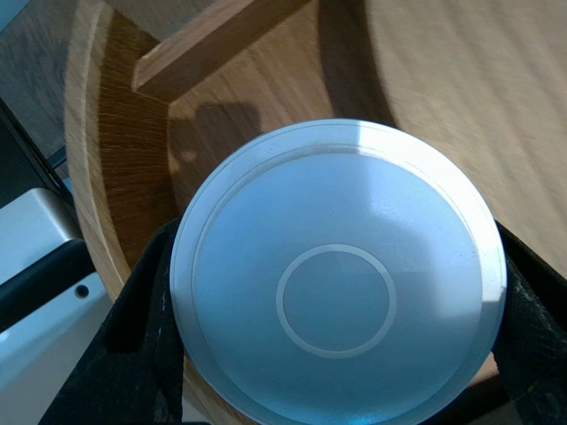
<question>Which is the more faraway one, point (279, 59) or point (465, 150)?</question>
<answer>point (279, 59)</answer>
<question>Measure how far point (253, 128) and point (514, 118) are from each other. Answer in mm. Leave out the unit.</question>
<answer>166</answer>
<question>How long would a straight line from point (465, 150) to point (541, 173) be, in mm? Leave out the unit.</question>
<answer>38</answer>
<question>Which is at a greater distance from the camera, point (541, 173) or point (253, 128)?</question>
<answer>point (253, 128)</answer>
<question>What's the distance from my viewpoint to point (442, 68), in mm? Leave out the unit.</question>
<answer>182</answer>
<question>Now find how far point (279, 59) is from point (442, 68). Answer in mm. Leave out the unit.</question>
<answer>135</answer>
